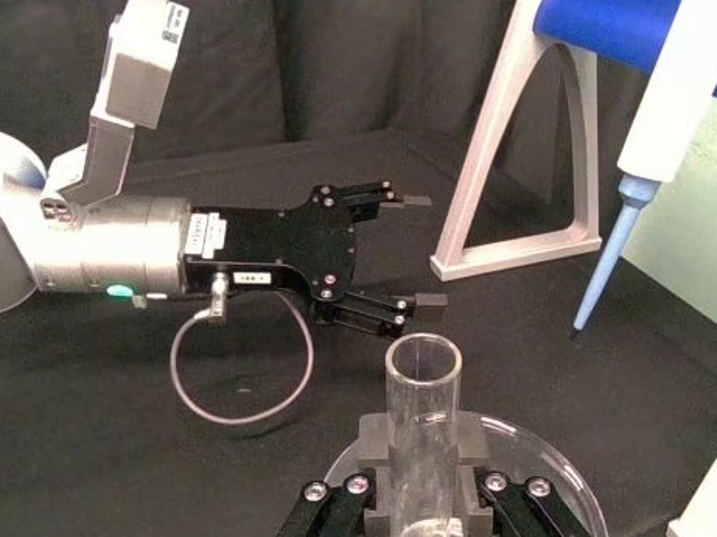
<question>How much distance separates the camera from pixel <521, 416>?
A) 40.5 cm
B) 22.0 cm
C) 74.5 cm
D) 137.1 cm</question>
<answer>A)</answer>
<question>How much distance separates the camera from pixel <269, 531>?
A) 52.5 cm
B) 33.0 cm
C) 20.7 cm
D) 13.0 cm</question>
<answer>B)</answer>
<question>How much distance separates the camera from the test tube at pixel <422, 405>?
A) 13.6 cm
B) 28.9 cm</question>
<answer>A)</answer>
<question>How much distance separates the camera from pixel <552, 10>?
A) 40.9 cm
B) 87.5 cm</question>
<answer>A)</answer>
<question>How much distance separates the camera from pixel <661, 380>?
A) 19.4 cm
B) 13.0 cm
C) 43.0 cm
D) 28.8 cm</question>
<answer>C)</answer>
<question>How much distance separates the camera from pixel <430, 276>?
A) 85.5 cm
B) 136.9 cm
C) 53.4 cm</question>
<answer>C)</answer>
